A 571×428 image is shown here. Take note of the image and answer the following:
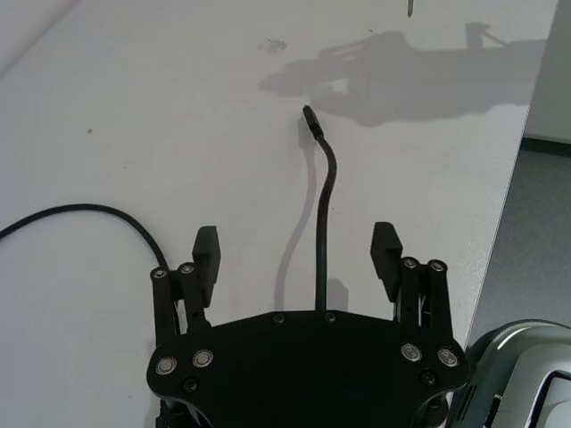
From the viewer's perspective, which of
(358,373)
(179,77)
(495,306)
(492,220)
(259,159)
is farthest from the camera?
(495,306)

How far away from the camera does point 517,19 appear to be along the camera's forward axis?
31.2 cm

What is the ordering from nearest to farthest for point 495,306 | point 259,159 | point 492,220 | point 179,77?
point 492,220, point 259,159, point 179,77, point 495,306

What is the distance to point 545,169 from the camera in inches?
42.10

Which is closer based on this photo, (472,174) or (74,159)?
(472,174)

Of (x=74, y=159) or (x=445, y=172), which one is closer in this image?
(x=445, y=172)

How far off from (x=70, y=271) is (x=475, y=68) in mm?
364

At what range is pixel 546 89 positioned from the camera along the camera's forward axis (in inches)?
36.43

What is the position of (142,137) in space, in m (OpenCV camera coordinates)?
(-0.130, -0.071, 0.319)

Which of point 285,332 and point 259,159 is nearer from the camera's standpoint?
point 285,332

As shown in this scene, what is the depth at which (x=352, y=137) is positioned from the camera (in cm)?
27.8

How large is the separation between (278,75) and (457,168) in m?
0.180

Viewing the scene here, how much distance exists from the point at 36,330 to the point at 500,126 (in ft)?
1.200

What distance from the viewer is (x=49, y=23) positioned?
18.15 inches

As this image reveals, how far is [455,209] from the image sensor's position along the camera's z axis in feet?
0.767

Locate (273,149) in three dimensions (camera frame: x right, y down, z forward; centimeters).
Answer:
(-0.9, -5.4, 28.6)

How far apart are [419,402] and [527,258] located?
1.056 metres

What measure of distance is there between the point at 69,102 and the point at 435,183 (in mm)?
361

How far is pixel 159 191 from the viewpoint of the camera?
0.943ft

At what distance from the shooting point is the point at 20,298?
0.850ft

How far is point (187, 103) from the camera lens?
331 millimetres

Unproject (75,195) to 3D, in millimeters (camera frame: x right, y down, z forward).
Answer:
(-180, -17, 300)

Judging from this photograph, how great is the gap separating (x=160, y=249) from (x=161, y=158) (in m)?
0.087
